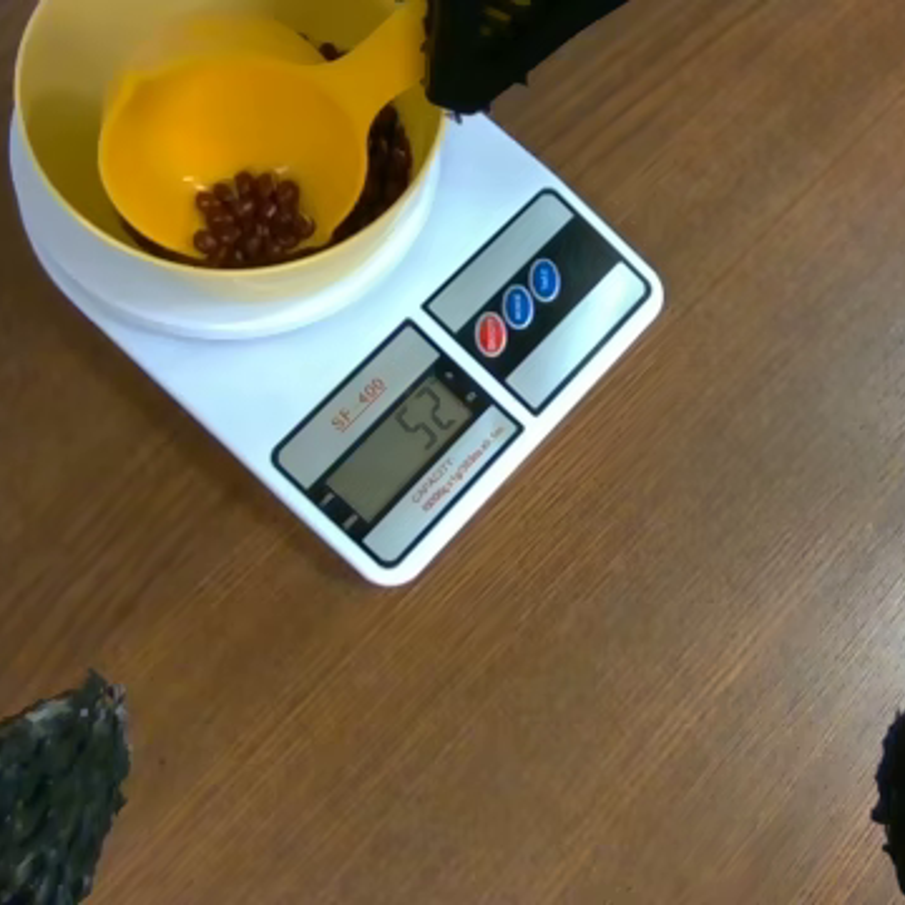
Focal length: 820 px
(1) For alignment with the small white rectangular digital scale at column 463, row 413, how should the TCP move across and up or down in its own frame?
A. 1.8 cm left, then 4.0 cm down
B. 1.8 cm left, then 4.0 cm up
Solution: A
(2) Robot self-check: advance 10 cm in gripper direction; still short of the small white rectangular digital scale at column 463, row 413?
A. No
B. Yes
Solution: B
